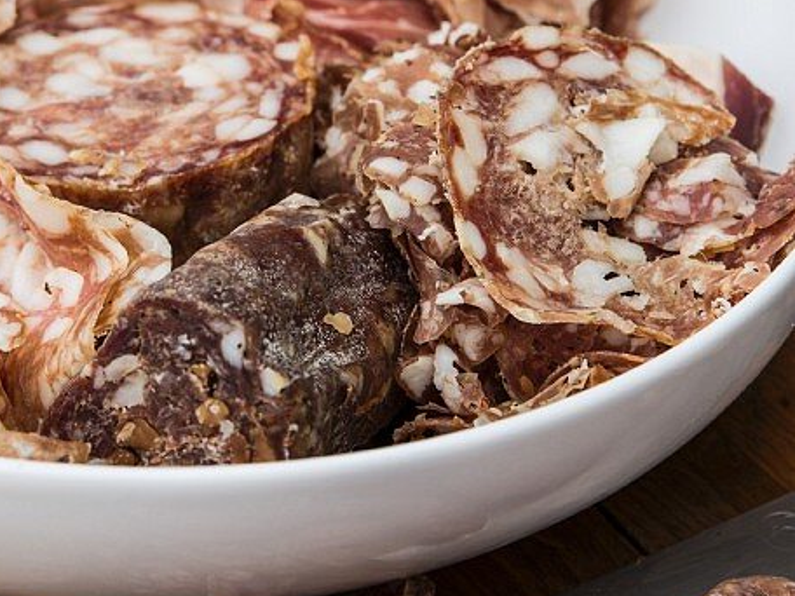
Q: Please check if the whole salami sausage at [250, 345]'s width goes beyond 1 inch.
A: yes
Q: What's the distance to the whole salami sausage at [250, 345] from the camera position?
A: 24.7 inches
